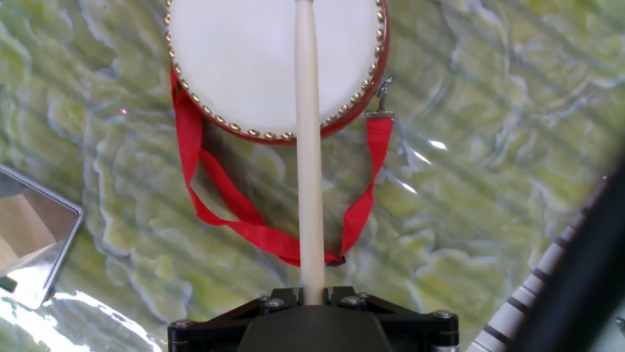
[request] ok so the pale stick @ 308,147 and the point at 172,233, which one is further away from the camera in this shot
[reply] The point at 172,233.
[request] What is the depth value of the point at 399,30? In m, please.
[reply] ~0.429 metres.
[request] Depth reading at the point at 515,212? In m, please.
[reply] ~0.452 metres.
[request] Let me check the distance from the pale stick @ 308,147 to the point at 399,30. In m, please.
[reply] ~0.296 metres.
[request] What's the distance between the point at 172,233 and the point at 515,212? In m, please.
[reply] ~0.356 metres.
